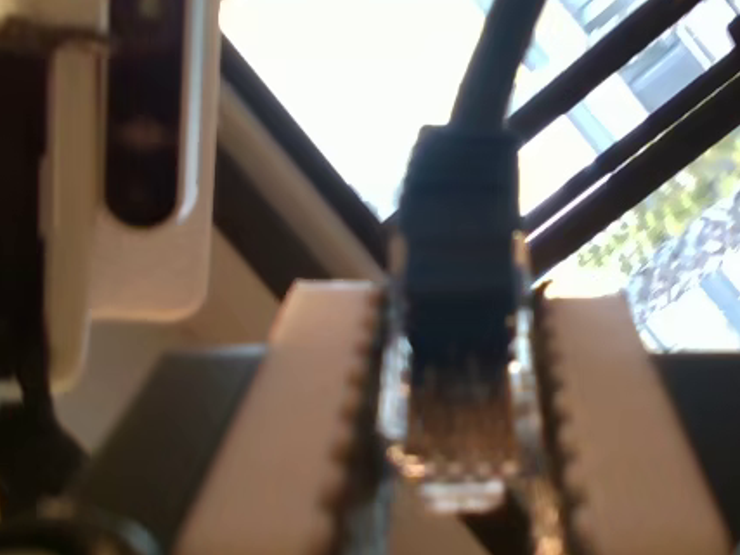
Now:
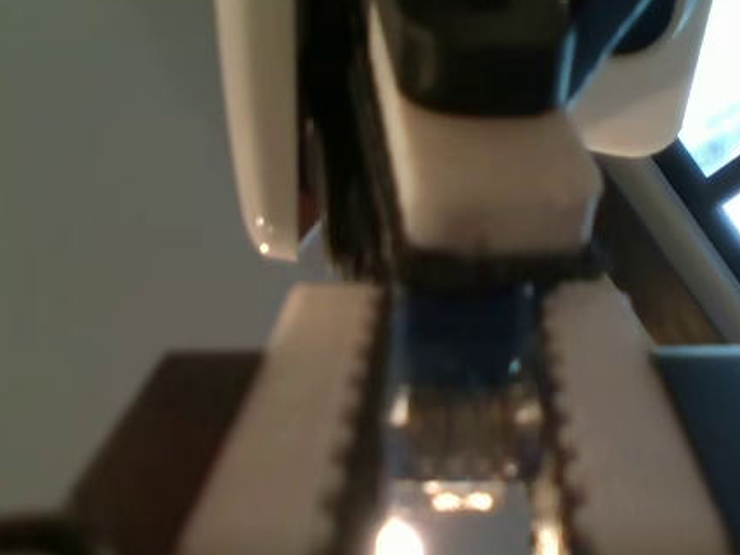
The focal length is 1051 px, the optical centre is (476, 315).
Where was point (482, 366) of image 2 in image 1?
moved
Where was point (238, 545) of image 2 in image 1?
on the gripper
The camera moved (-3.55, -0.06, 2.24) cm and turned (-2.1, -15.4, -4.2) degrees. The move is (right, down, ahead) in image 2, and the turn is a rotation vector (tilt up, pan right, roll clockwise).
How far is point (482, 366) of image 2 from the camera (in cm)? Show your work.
In image 1: it moved, so can't triangulate
Estimated depth ~ 11.4 cm
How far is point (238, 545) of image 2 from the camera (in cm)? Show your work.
In image 1: it moves with the camera, so can't triangulate
Estimated depth ~ 7.3 cm
